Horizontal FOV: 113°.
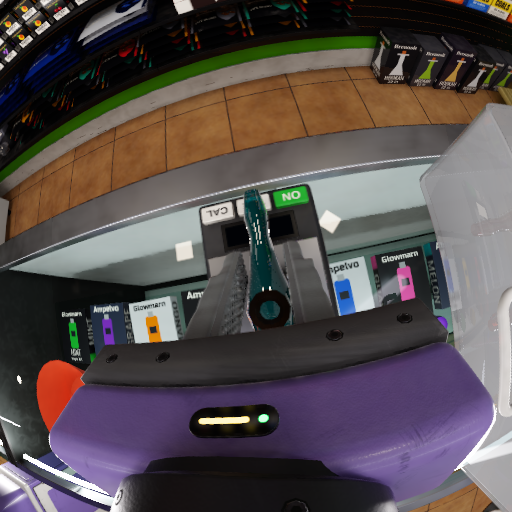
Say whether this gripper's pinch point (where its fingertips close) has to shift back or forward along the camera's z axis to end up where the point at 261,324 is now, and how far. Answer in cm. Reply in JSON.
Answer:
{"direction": "back", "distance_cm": 3.1}

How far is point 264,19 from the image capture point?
753 mm

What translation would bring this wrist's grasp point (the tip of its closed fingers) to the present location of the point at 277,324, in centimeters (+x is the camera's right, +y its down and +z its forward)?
(0.7, 3.7, -3.3)

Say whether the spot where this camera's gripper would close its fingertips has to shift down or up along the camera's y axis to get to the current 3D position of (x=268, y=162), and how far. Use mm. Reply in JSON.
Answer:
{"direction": "up", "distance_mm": 101}

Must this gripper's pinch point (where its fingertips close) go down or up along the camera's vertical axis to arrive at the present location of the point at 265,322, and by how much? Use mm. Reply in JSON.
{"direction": "down", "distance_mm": 36}

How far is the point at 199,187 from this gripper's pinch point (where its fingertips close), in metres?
0.128

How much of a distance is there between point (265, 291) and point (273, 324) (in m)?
0.021

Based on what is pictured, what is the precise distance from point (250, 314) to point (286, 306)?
0.022 m

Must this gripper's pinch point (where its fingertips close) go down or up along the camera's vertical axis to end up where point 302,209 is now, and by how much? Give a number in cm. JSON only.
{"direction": "up", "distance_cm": 4.6}

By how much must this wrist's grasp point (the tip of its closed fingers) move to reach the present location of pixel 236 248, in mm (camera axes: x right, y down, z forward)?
(-24, -11, 45)

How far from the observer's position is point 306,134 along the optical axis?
4.225 ft

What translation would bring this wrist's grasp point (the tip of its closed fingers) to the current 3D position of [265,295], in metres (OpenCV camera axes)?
(-0.001, 0.020, -0.029)

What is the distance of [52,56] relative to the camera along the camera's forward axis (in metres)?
0.601

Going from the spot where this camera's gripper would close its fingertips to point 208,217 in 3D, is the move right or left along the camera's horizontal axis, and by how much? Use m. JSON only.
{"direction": "left", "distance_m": 0.050}

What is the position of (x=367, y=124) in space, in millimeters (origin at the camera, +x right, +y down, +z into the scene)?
(629, -742, 1248)

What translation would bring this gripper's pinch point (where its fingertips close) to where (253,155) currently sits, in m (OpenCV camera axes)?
(-0.009, -0.110, 0.075)

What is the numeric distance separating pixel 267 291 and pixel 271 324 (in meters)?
0.020

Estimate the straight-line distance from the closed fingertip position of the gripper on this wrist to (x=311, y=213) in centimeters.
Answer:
7.3

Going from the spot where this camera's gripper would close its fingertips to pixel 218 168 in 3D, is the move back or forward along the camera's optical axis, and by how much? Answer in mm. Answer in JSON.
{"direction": "forward", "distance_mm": 78}

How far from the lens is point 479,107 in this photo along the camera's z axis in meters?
1.156
